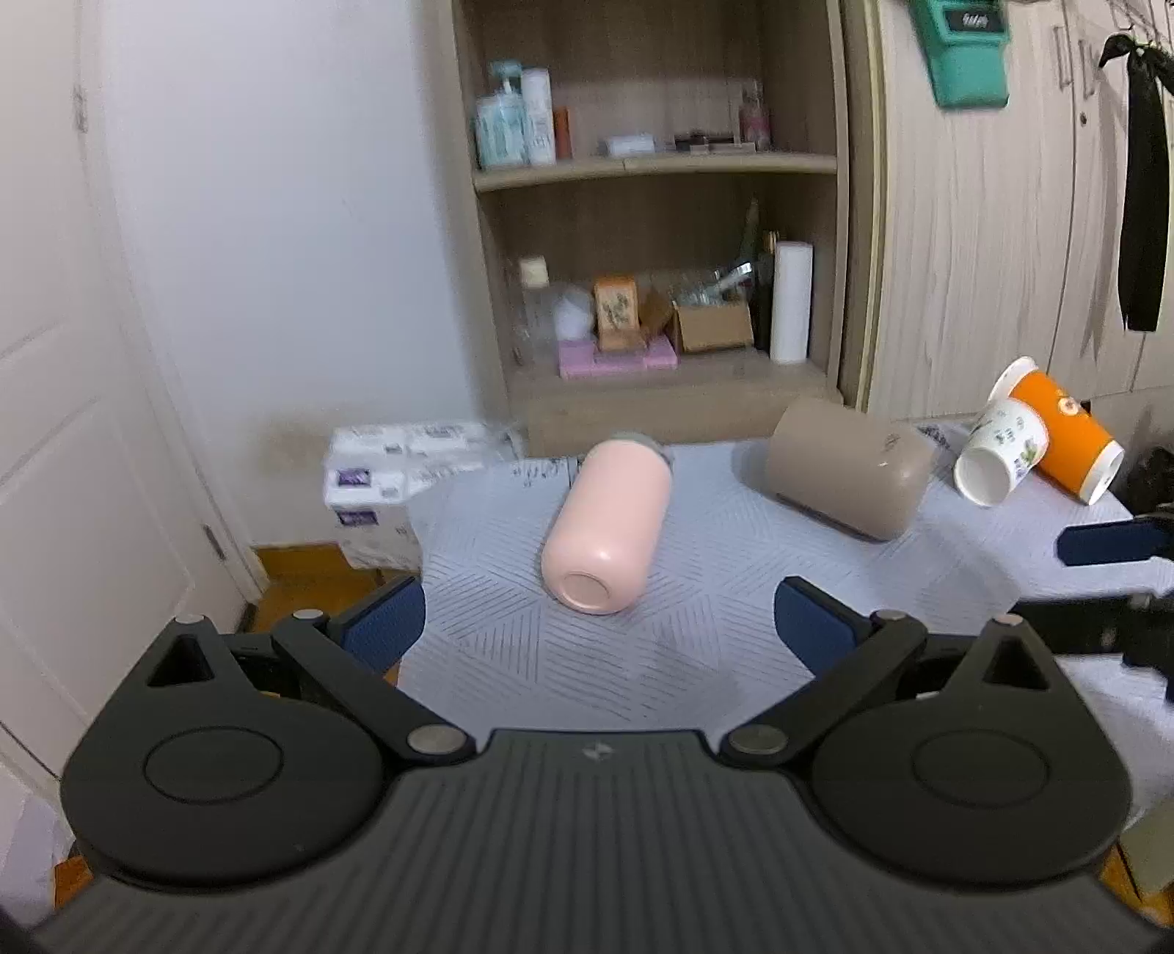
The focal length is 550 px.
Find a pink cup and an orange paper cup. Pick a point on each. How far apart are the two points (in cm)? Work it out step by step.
Pink cup: at (606, 524), depth ~ 29.7 cm
Orange paper cup: at (1065, 439), depth ~ 33.0 cm
Offset in the image plane ~ 38.9 cm
Depth offset = 33.0 - 29.7 = 3.3 cm
Total distance = sqrt(offset in the image plane**2 + depth offset**2) = sqrt(38.9**2 + 3.3**2) = 39.0 cm
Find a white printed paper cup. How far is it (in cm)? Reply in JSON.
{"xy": [1002, 450], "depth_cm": 32.0}
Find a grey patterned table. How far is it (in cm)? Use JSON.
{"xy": [588, 646], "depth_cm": 28.8}
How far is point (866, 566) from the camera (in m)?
0.315
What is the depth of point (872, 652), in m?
0.077
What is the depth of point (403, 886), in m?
0.036
